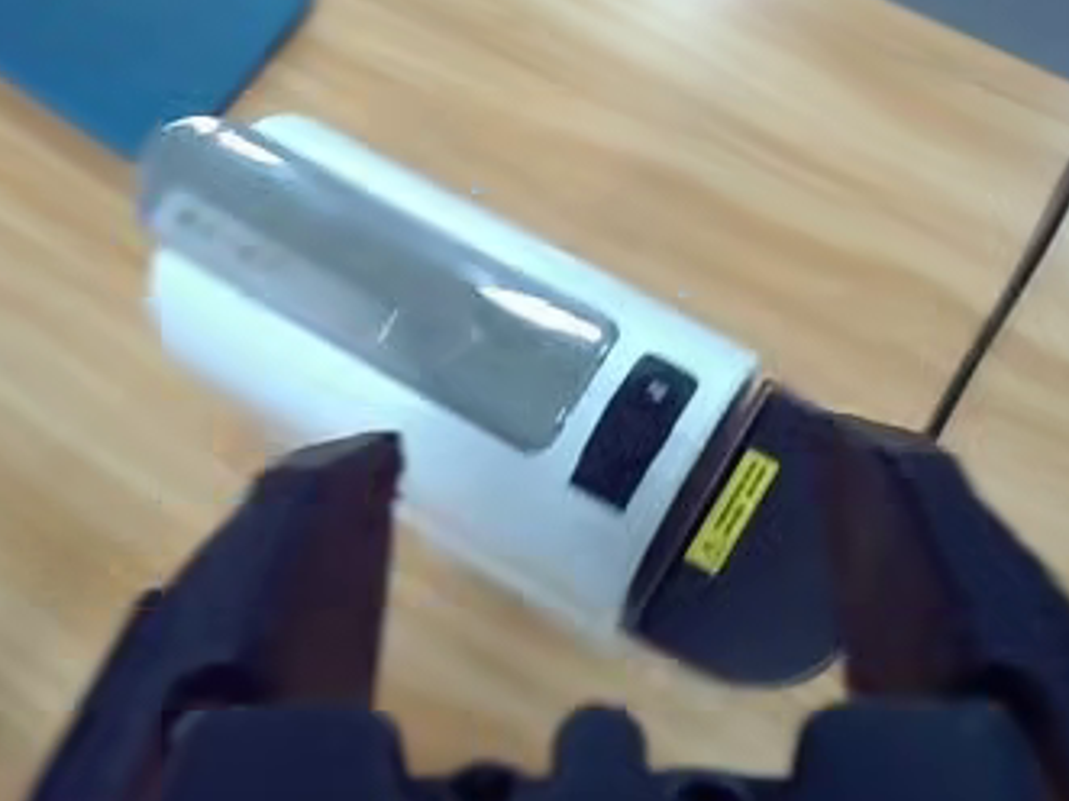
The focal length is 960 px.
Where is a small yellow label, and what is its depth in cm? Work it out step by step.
Position in the image: (750, 482)
Opposite edges: (698, 570), (765, 455)
Size in the image = √((765 − 698)² + (570 − 455)²) = 133 px
True size ≈ 4.7 cm
Distance from the camera = focal length × true size / size in the image = 960 × 4.7 / 133 = 33.9 cm
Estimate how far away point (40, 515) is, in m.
0.520
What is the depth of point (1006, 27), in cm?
143.9
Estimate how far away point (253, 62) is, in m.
0.579
